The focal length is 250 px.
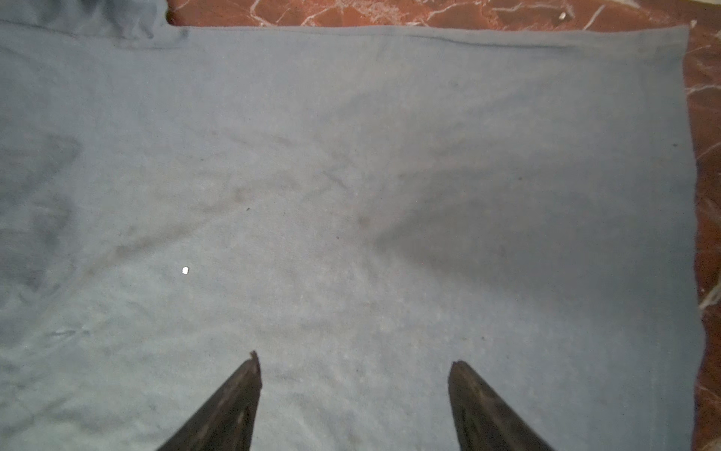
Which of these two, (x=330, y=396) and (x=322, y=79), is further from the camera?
(x=322, y=79)

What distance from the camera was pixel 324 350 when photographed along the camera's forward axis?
6.97 inches

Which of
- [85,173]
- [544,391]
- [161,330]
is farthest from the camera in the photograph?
[85,173]

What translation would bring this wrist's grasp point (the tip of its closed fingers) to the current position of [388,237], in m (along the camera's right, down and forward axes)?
(0.027, -0.043, 0.086)

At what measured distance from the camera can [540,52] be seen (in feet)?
0.59

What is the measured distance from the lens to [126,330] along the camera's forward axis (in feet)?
0.65

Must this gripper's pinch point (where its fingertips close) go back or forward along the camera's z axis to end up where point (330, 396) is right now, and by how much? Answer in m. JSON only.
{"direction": "forward", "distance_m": 0.079}

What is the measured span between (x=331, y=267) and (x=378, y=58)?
0.506 feet

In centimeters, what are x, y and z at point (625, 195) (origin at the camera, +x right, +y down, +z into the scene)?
(17.7, -1.9, 16.4)

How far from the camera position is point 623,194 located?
164 mm

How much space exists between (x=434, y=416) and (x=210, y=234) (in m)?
0.20

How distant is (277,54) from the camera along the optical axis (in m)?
0.21

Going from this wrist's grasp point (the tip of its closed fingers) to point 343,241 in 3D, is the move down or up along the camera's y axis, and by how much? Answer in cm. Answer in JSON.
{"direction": "up", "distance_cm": 4.0}

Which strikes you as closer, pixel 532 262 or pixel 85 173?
pixel 532 262

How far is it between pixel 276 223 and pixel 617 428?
248mm

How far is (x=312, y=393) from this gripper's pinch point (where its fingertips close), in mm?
102

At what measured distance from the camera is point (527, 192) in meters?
0.17

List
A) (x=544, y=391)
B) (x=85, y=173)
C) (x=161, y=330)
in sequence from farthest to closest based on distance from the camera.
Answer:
(x=85, y=173) → (x=161, y=330) → (x=544, y=391)

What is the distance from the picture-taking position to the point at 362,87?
0.20 metres

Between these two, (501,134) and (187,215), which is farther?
(187,215)

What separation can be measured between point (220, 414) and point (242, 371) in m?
0.02

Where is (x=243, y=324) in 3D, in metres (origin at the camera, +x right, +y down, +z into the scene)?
(-0.080, 0.067, 0.186)

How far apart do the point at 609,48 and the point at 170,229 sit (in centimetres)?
34.5

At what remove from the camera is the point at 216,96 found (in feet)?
0.69

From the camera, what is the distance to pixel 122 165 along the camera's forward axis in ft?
0.71

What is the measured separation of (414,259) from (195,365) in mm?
177

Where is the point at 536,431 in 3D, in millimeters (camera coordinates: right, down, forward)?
(114, 118, 156)
